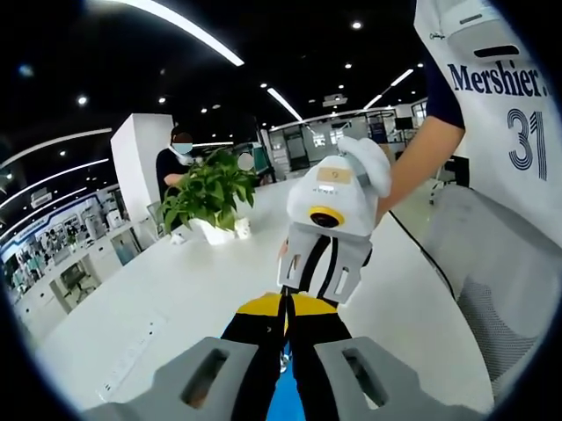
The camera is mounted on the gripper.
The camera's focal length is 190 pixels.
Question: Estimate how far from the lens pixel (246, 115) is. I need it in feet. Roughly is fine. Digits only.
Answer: 6

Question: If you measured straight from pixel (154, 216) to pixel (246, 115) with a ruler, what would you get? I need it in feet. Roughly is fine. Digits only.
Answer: 7

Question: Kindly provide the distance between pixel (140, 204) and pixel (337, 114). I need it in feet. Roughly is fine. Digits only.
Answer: 18

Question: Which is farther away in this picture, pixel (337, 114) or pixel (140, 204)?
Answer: pixel (337, 114)

